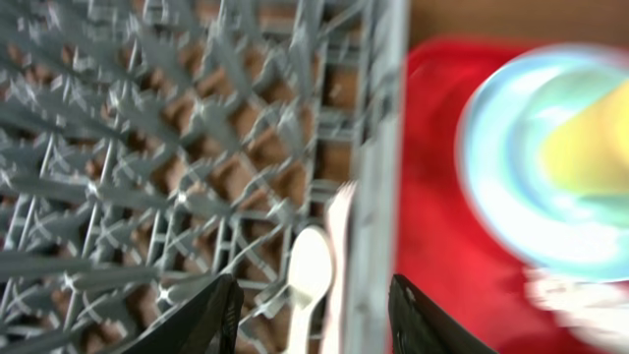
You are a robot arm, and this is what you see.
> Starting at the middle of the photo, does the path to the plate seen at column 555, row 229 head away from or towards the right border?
Towards.
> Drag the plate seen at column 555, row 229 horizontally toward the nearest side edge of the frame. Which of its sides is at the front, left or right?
Right.
